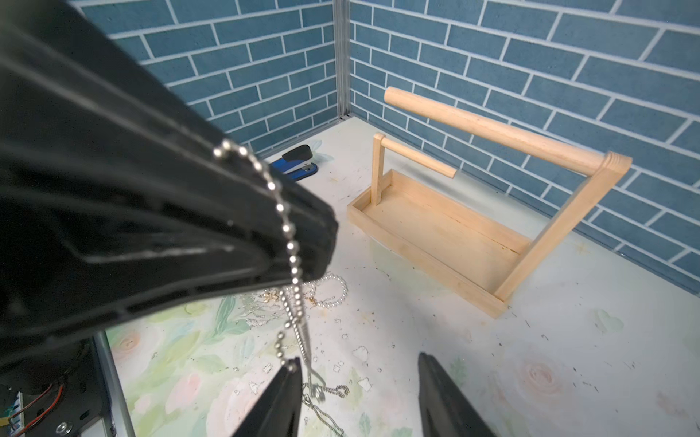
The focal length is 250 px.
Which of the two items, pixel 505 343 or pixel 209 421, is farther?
pixel 505 343

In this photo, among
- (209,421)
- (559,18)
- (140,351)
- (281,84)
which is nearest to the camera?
(209,421)

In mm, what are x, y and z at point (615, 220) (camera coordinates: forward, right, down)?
(465, 498, -12)

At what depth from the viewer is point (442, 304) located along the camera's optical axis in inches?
15.46

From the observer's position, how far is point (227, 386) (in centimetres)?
31.6

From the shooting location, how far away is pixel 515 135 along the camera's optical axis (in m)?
0.239

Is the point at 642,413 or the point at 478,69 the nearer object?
the point at 642,413

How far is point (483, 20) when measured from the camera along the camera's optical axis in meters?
0.462

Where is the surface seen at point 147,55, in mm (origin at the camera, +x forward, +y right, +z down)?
(449, -378, -294)

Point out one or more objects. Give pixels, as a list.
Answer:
- thin link chain (333, 391)
- necklace (280, 207)
- pearl string (337, 291)

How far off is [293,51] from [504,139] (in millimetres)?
597

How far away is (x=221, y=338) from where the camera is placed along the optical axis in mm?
355

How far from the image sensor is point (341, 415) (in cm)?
29.9

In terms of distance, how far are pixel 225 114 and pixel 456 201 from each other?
56.8cm

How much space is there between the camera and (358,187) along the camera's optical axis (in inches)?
22.34

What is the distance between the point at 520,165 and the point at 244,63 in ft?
2.167

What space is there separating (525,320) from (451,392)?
39.8 centimetres

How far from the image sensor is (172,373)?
0.326m
